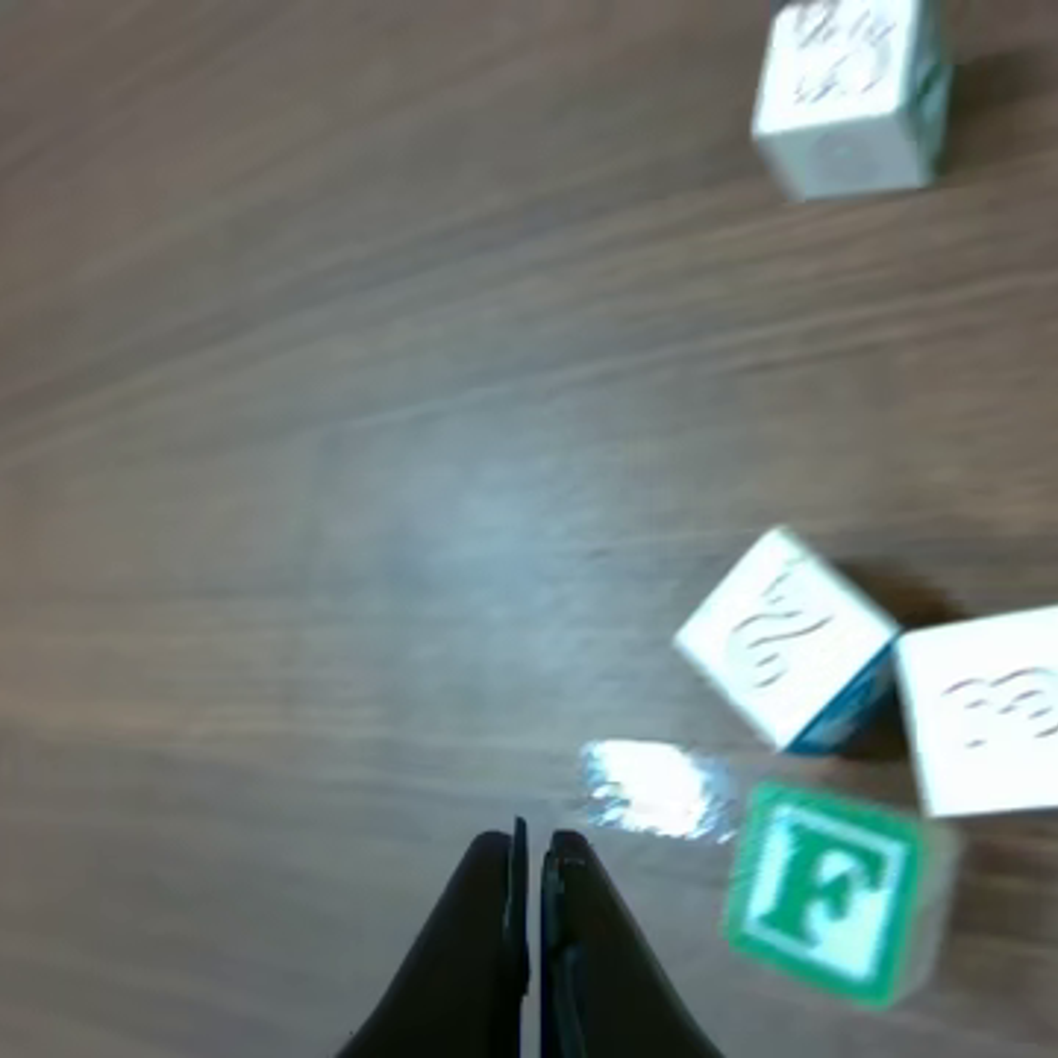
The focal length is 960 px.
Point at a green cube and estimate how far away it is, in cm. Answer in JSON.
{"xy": [827, 889], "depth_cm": 15.8}
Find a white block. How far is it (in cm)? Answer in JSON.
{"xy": [983, 721], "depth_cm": 15.1}
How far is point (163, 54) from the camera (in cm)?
42.2
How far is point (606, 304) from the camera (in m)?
0.25
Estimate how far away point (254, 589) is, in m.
0.30
